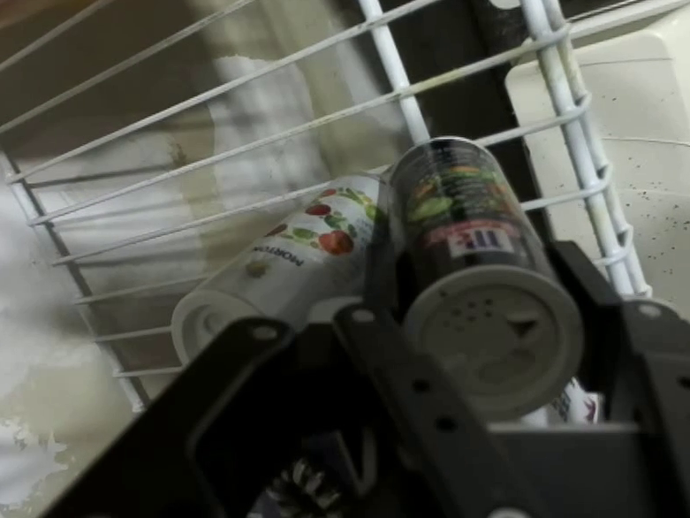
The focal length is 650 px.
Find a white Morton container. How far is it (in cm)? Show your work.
Location: (294, 257)
Edges: (178, 357), (377, 217)
Size in pixels = √((377 − 178)² + (357 − 217)²) = 243 px
Physical size ≈ 7.5 cm
Distance from the camera = focal length × physical size / size in pixels = 650 × 7.5 / 243 = 20.1 cm
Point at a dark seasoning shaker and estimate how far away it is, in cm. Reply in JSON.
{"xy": [462, 212], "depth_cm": 16.4}
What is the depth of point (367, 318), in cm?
12.4
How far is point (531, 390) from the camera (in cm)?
14.4
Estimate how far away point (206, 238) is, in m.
0.487
